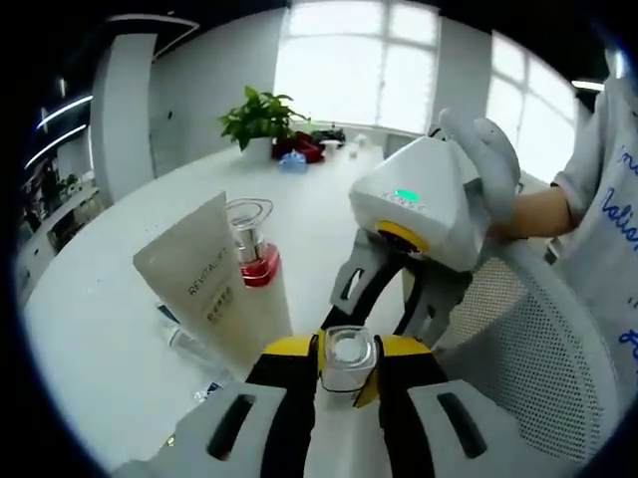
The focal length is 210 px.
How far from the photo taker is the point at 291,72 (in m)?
1.656

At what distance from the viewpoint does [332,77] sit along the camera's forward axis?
169.1 cm

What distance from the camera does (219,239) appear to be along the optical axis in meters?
0.091

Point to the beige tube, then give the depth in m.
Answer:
[214,289], 0.087 m

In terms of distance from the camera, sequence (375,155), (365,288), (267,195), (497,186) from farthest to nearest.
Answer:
(375,155) → (267,195) → (365,288) → (497,186)

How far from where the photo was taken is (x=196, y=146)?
206.7 centimetres

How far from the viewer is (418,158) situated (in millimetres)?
83

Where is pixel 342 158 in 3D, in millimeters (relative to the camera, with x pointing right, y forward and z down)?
(12, 1033, -449)

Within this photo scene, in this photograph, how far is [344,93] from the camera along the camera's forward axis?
1789 mm

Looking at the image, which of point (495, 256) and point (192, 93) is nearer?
point (495, 256)

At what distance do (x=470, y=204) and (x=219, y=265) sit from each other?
118mm

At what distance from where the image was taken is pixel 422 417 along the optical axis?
4.0 centimetres

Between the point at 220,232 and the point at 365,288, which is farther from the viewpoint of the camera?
the point at 365,288

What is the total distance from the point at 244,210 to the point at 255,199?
0.450 metres

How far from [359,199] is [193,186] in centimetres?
79.5

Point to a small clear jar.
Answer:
[347, 357]

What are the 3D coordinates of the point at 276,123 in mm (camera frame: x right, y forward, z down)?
(-282, 798, -541)

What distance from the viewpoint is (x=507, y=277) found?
6.79 inches
